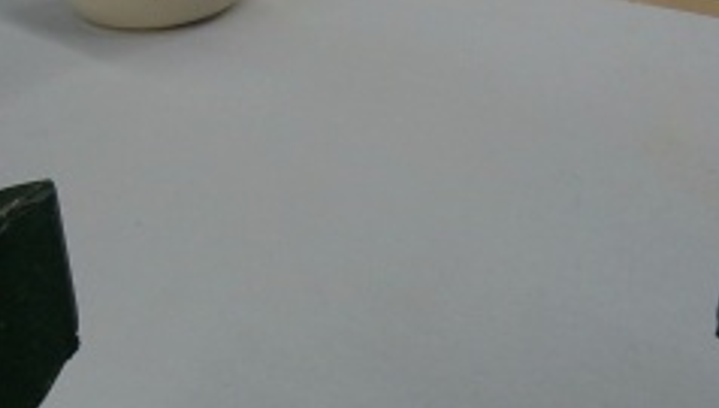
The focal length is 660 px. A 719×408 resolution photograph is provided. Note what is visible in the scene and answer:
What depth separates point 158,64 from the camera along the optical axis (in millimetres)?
318

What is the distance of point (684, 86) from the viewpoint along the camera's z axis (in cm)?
29.9

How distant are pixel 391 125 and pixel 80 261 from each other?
0.432ft

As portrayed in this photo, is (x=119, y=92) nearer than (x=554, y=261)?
No

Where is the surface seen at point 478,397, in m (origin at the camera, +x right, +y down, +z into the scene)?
(0.030, 0.048, 0.163)

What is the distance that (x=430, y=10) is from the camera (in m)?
0.379

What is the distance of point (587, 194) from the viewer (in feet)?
0.762

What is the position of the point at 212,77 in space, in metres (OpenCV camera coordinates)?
(-0.069, -0.060, 0.309)

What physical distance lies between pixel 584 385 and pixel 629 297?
3.8cm

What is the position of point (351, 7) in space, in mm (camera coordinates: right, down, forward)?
(-4, -114, 382)

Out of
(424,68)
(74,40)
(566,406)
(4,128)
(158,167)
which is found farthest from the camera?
(74,40)

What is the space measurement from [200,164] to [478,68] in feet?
0.474

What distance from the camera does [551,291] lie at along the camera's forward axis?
0.633 feet

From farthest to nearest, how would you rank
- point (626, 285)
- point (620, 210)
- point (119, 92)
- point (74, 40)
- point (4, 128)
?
point (74, 40)
point (119, 92)
point (4, 128)
point (620, 210)
point (626, 285)

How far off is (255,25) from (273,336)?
0.228m

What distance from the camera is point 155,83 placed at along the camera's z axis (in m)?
0.302

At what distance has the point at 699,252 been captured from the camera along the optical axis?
207 millimetres

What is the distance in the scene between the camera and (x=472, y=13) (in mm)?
375

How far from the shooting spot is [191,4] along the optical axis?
0.348m

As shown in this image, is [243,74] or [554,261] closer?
[554,261]

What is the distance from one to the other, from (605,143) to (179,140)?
16.8 centimetres

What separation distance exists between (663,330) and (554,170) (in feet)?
0.263

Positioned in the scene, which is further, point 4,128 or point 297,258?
point 4,128
